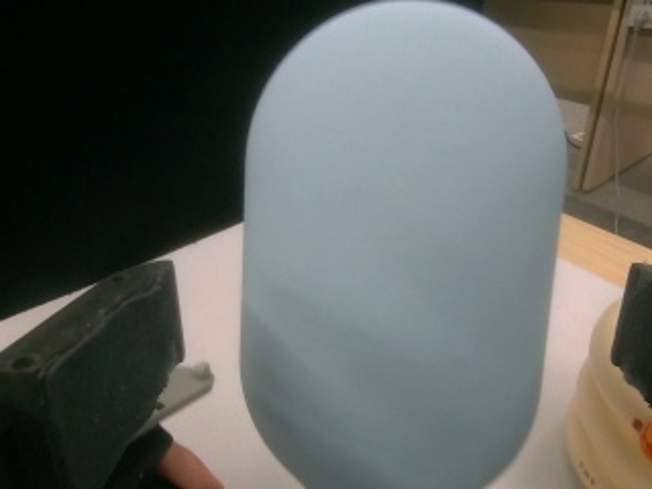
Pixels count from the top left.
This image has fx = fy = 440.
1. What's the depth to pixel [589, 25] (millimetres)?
The camera is 1402 mm from pixel [589, 25].
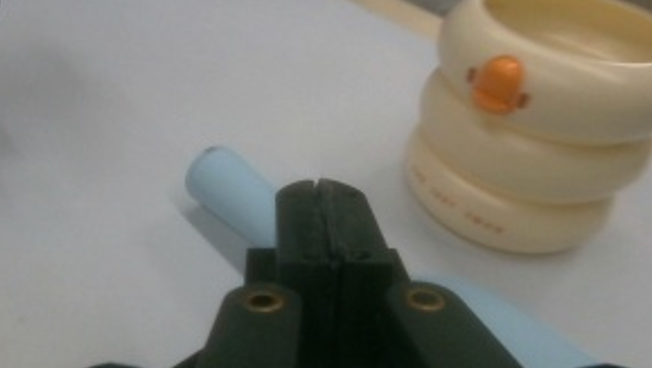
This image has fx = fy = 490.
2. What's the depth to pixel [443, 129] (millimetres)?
The camera is 233 mm from pixel [443, 129].
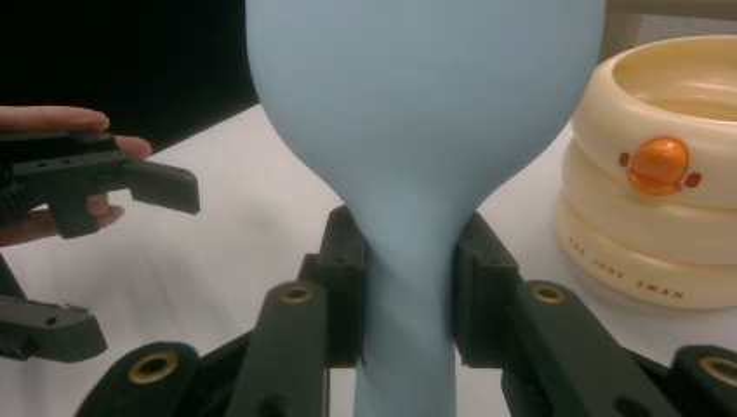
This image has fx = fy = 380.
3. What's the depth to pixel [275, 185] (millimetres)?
The camera is 331 mm from pixel [275, 185].
